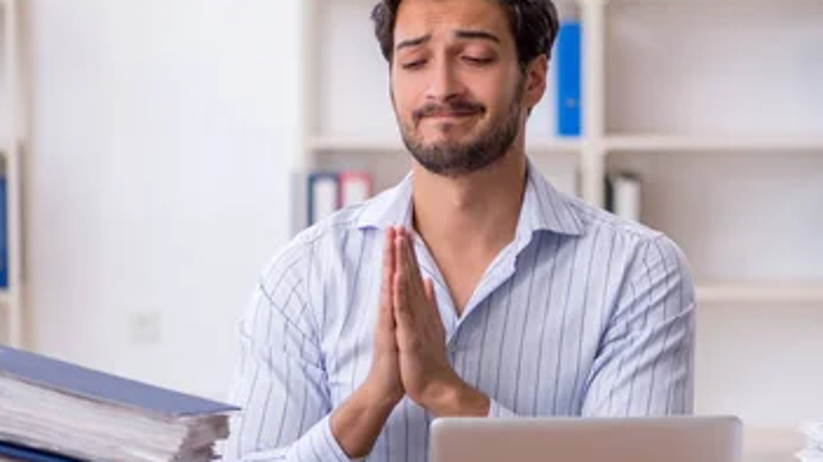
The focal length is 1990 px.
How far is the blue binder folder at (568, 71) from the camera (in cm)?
534.8
